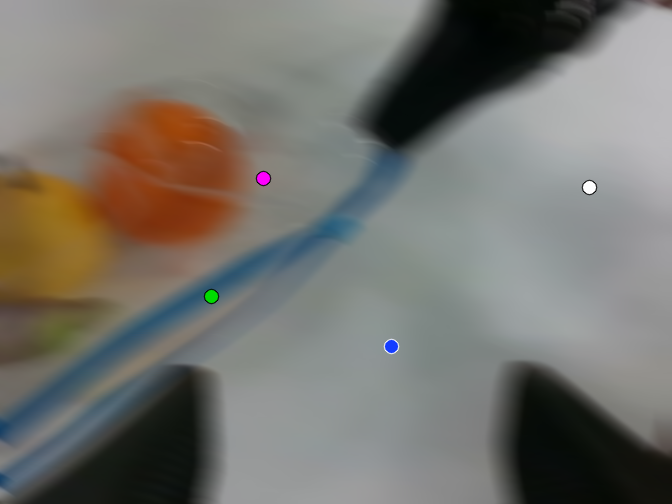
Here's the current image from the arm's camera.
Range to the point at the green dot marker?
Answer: approx. 13.0 in
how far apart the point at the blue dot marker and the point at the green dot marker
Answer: approx. 3.8 in
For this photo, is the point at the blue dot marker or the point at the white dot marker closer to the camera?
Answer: the point at the blue dot marker
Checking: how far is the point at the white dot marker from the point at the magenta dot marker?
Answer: approx. 8.1 in
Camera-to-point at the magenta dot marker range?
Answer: approx. 14.5 in
